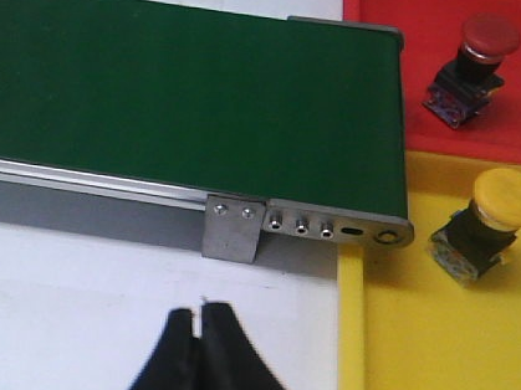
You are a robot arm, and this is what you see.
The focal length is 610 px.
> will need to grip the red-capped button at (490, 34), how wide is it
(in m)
approximately 0.035 metres
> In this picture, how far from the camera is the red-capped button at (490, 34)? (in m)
approximately 0.403 metres
